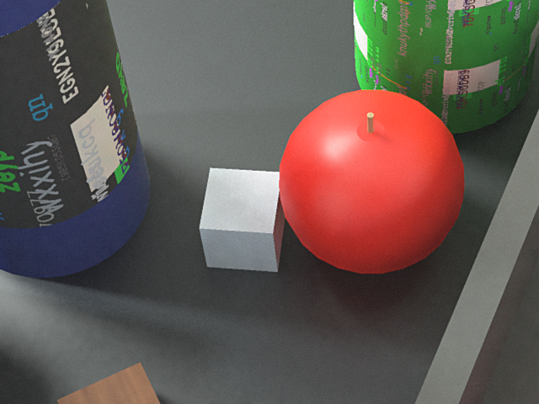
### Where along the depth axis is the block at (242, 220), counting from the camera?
56.5 cm

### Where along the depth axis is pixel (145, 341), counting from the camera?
57.1 cm

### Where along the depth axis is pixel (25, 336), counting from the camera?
57.7 cm

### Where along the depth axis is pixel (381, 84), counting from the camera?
60.5 cm

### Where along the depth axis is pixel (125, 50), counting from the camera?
66.3 cm

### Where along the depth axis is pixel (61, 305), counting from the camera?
58.4 cm

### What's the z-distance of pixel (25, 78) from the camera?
48.6 cm

